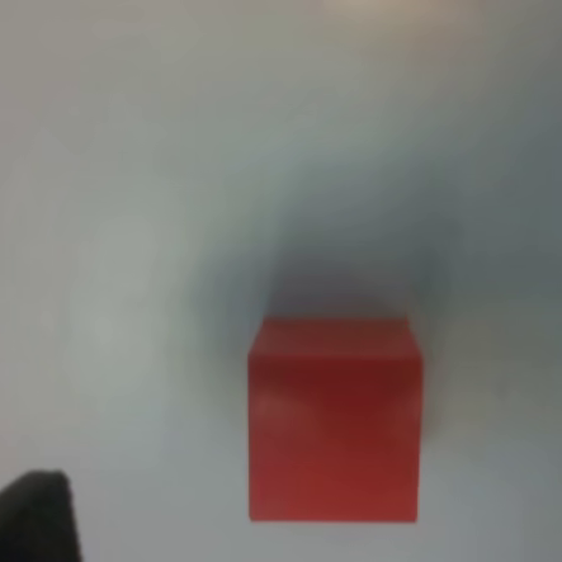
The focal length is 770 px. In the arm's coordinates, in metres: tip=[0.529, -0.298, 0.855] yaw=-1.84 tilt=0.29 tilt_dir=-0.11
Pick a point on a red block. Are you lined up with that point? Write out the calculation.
Red block: pixel (333, 383)
Where the gripper would land: (340, 413)
Error right in the image ≈ -0.002 m
Error up in the image ≈ 0.007 m
Image right, in the arm's axes = (cos(yaw), sin(yaw)) = (cos(-1.84), sin(-1.84)) = (-0.266, -0.964)
Image up, in the arm's axes = (-sin(yaw), cos(yaw)) = (0.964, -0.266)
Move = error right × image right + error up × image up = -0.002 × (-0.266, -0.964) + 0.007 × (0.964, -0.266) = (0.007, 0.000) m
Target = tip + move = (0.529, -0.298) + (0.007, 0.000) = (0.536, -0.298) m
Length of the move = √(0.007² + 0.000²) = 0.007 m
Lined up (within 0.02 m)? 0.007 < 0.02, so yes
